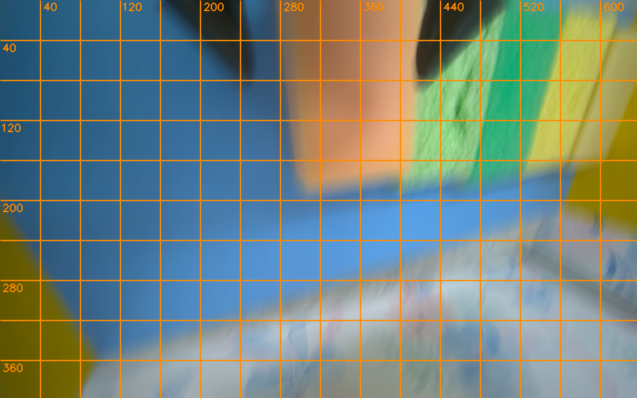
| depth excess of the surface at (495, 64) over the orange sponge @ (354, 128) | 3.3cm. |
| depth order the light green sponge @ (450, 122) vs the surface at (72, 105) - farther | The light green sponge @ (450, 122). |
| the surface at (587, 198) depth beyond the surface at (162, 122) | 16.2cm. |
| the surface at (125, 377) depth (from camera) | 30.1cm. |
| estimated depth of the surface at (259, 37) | 11.4cm. |
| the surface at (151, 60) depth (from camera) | 10.2cm. |
